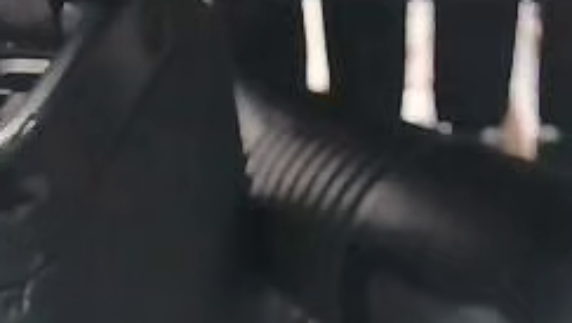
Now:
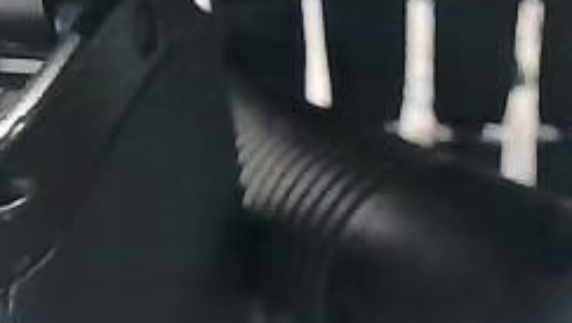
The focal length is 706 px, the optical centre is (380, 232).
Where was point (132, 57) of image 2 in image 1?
on the gripper
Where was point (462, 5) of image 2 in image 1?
on the gripper
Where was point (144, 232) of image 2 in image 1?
on the gripper
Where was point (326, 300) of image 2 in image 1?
on the gripper
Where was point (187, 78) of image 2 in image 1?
on the gripper
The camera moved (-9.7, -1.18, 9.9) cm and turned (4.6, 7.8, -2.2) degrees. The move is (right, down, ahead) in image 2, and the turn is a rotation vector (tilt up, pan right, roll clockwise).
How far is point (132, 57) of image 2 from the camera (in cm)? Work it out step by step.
In image 1: it moves with the camera, so can't triangulate
Depth ≈ 6.4 cm
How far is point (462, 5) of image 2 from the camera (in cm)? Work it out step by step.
In image 1: it moves with the camera, so can't triangulate
Depth ≈ 10.5 cm
